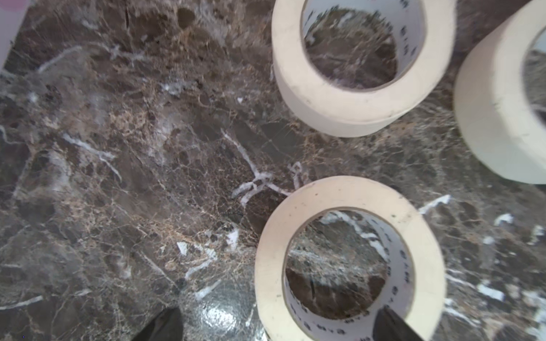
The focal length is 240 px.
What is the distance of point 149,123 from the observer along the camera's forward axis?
198 millimetres

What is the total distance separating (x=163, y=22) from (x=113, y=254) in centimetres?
17.7

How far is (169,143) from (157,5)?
0.352ft

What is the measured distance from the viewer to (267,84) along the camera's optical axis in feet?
0.64

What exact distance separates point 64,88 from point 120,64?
1.95 inches

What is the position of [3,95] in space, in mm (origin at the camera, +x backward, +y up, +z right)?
(-208, 57, -220)

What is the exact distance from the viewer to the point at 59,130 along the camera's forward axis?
0.662 ft

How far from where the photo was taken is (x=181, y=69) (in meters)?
0.20

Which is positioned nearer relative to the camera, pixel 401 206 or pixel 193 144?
pixel 401 206

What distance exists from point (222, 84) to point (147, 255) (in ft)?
0.45

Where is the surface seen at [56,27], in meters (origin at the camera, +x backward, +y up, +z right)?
(-0.211, 0.110, -0.178)

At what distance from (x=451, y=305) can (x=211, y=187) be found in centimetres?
19.5

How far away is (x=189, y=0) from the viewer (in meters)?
0.21

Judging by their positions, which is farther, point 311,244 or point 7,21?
point 7,21

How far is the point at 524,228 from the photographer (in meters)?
0.17

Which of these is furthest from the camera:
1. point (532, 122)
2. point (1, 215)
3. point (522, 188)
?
point (1, 215)

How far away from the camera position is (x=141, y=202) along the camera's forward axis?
192 millimetres

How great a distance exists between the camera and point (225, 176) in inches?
7.48

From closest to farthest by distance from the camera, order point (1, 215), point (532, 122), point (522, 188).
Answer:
1. point (532, 122)
2. point (522, 188)
3. point (1, 215)

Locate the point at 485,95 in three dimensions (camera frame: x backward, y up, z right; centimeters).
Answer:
(-15.6, 4.5, 13.6)

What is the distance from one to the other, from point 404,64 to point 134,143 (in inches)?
8.31

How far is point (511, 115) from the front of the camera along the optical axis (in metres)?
0.15
